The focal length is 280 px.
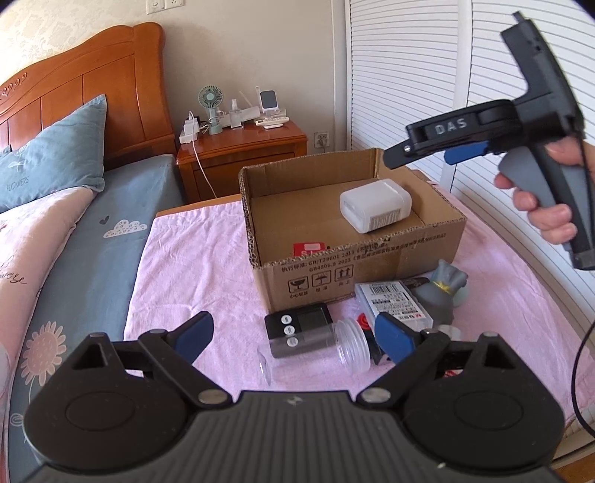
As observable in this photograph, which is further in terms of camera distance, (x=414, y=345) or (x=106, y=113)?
(x=106, y=113)

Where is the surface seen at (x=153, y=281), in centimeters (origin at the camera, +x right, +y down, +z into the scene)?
(-19.5, 4.5, 35.0)

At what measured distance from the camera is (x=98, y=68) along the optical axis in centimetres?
73.7

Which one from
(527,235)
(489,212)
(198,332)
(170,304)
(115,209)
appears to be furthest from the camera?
(115,209)

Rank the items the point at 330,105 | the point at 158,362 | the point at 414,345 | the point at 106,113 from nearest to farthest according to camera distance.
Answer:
the point at 158,362, the point at 414,345, the point at 106,113, the point at 330,105

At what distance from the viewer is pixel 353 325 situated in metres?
0.225

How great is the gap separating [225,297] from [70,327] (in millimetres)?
351

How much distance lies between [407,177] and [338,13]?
1.133 meters

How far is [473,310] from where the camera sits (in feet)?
0.901

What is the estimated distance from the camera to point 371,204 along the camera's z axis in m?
0.344

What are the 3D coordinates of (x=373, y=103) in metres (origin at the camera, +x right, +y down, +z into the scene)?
(0.335, -0.618, 1.027)

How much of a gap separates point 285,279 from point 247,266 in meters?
0.110

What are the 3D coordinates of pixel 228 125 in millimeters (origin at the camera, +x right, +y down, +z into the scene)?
(-278, -526, 1071)

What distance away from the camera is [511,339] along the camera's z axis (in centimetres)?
23.5

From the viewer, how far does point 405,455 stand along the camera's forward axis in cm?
3.9

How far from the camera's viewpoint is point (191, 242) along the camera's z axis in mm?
409

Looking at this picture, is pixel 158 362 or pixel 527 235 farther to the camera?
pixel 527 235

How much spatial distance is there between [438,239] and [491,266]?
0.413 ft

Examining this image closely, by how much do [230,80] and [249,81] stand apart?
88 millimetres

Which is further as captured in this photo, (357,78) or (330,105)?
(330,105)

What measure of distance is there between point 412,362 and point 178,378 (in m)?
0.067

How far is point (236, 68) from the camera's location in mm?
1039

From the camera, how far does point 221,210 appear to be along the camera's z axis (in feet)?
1.537
